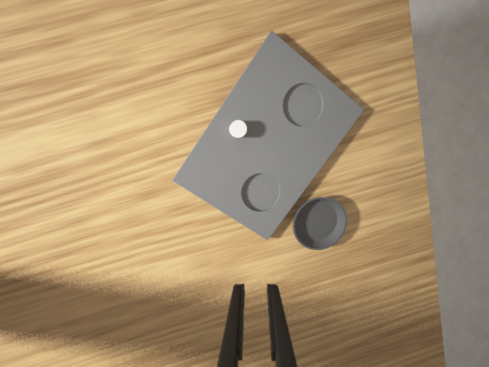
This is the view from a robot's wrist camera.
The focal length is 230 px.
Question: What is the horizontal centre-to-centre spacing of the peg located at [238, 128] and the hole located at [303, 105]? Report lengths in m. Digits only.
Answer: 0.078

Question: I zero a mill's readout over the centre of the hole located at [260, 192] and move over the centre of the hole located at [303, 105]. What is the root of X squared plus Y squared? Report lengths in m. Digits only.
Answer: 0.110

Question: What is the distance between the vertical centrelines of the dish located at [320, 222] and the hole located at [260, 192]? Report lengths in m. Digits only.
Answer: 0.085

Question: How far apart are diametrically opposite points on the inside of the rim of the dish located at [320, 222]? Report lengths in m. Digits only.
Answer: 0.065

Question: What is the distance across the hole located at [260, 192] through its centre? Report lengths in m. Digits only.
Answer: 0.047

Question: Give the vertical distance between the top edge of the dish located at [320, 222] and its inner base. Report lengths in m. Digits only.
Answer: 0.010

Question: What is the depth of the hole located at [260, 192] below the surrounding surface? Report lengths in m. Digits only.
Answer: 0.005

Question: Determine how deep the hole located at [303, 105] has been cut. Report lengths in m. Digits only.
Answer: 0.004

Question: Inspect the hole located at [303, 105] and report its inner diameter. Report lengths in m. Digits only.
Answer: 0.047

